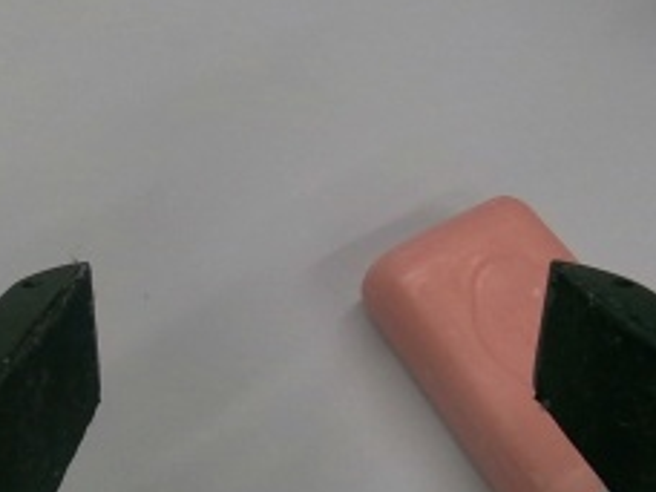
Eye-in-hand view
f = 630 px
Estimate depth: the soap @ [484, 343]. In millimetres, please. 166 millimetres
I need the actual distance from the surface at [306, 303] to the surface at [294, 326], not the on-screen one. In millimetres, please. 8 millimetres
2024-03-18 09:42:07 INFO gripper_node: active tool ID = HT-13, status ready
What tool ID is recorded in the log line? The tool ID recorded in the log line is HT-13.
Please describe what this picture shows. The picture shows a pink, rounded bar that looks like soap lying on a plain, pale grey surface, with the two dark jaws of a gripper at the left and right edges.
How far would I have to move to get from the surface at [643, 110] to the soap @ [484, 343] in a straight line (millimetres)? 142 millimetres
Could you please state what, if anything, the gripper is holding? The gripper does not appear to be holding anything, as its jaws are open.
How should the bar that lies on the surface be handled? It should be grasped gently but securely across its narrower sides, as a smooth bar of this kind may slip or be marked by excessive pressure.
